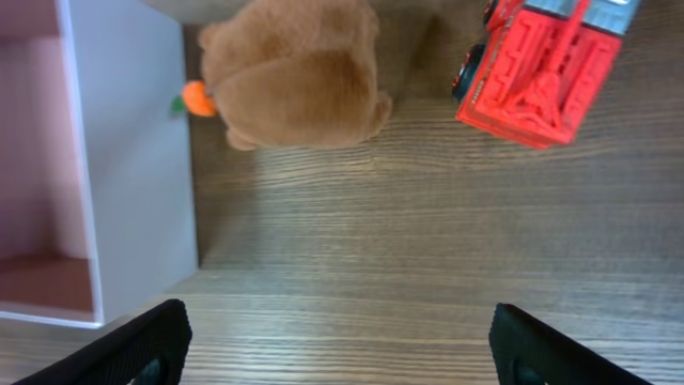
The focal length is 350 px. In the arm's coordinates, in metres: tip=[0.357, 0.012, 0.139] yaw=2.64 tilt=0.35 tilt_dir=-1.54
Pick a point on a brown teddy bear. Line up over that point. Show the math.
Brown teddy bear: at (291, 76)
Spot straight below the gripper: (379, 213)
Error right in the picture ≈ -0.035 m
Error up in the picture ≈ 0.078 m
Picture right, in the arm's axes = (cos(yaw), sin(yaw)) = (cos(2.64), sin(2.64)) = (-0.877, 0.481)
Picture up, in the arm's axes = (-sin(yaw), cos(yaw)) = (-0.481, -0.877)
Move = error right × picture right + error up × picture up = -0.035 × (-0.877, 0.481) + 0.078 × (-0.481, -0.877) = (-0.007, -0.085) m
Goal = tip + move = (0.357, 0.012) + (-0.007, -0.085) = (0.350, -0.073) m
Distance to move = √((-0.007)² + (-0.085)²) = 0.085 m
Already lined up (within 0.02 m)? 0.085 ≥ 0.02, so no
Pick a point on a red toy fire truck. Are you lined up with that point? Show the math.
Red toy fire truck: at (532, 75)
Spot straight below the gripper: (379, 213)
Error right in the picture ≈ 0.071 m
Error up in the picture ≈ 0.078 m
Picture right, in the arm's axes = (cos(yaw), sin(yaw)) = (cos(2.64), sin(2.64)) = (-0.877, 0.481)
Picture up, in the arm's axes = (-sin(yaw), cos(yaw)) = (-0.481, -0.877)
Move = error right × picture right + error up × picture up = 0.071 × (-0.877, 0.481) + 0.078 × (-0.481, -0.877) = (-0.100, -0.034) m
Goal = tip + move = (0.357, 0.012) + (-0.100, -0.034) = (0.257, -0.022) m
Distance to move = √((-0.100)² + (-0.034)²) = 0.106 m
Lined up (within 0.02 m)? 0.106 ≥ 0.02, so no
